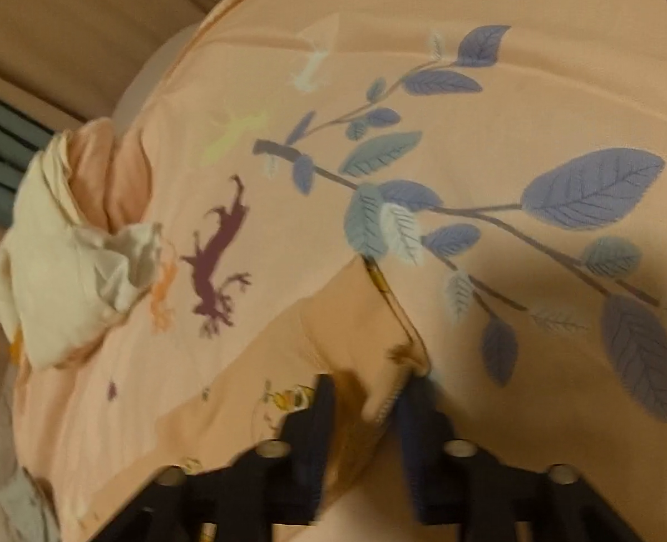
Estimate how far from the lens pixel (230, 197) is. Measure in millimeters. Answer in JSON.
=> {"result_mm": 209}
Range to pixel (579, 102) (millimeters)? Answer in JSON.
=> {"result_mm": 92}
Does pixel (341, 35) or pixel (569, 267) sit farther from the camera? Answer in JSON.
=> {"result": "pixel (341, 35)"}
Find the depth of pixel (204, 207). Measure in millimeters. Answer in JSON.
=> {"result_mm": 227}
